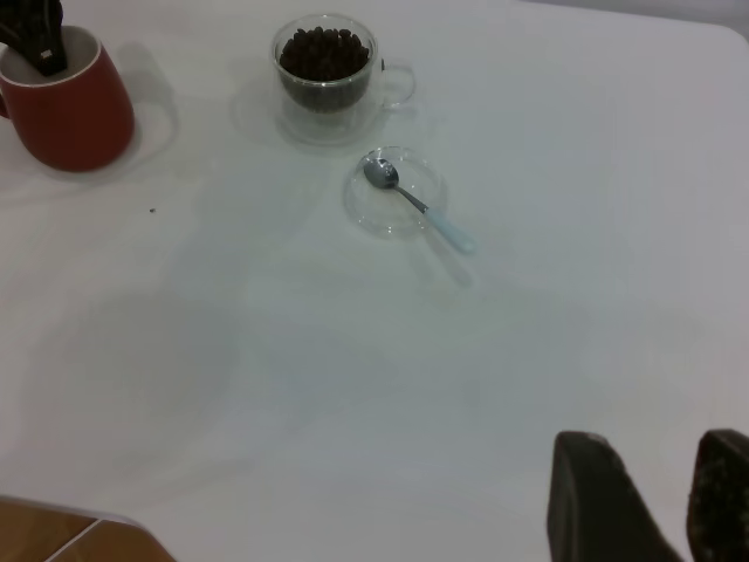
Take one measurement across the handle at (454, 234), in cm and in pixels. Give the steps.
True span ≈ 5.3 cm
Endpoints: (428, 208), (472, 252)
Apparent span = √((472 − 428)² + (252 − 208)²) = 62 px
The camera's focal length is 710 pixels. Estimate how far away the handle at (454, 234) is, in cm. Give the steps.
Distance from the camera = focal length × true span ÷ apparent span = 710 × 5.3 ÷ 62 = 60.7 cm
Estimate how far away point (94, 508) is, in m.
0.45
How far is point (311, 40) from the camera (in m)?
0.58
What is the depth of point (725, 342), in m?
0.52
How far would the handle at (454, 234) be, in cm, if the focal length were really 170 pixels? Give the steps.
Distance from the camera = focal length × true span ÷ apparent span = 170 × 5.3 ÷ 62 = 14.5 cm
